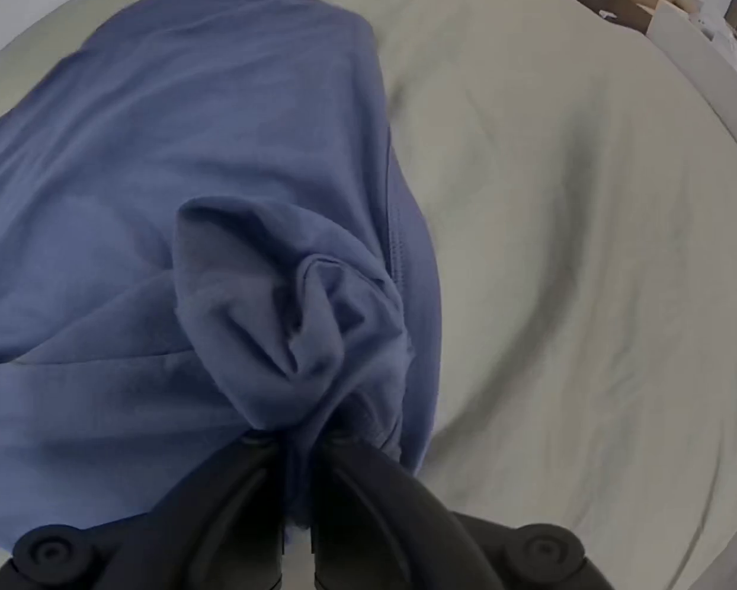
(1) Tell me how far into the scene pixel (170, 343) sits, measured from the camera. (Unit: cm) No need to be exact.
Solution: About 11 cm.
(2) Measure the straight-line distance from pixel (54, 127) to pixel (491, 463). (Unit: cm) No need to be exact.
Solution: Around 31 cm, point to point.
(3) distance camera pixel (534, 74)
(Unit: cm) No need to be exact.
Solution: Approximately 17 cm.
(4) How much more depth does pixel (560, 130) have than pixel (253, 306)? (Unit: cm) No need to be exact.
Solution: 5 cm.
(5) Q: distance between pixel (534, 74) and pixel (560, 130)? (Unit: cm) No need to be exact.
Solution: Roughly 5 cm in a straight line.
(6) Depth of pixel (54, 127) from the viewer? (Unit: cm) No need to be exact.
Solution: Roughly 14 cm.
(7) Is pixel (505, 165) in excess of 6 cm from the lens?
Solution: Yes.
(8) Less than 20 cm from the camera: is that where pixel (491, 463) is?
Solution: Yes.
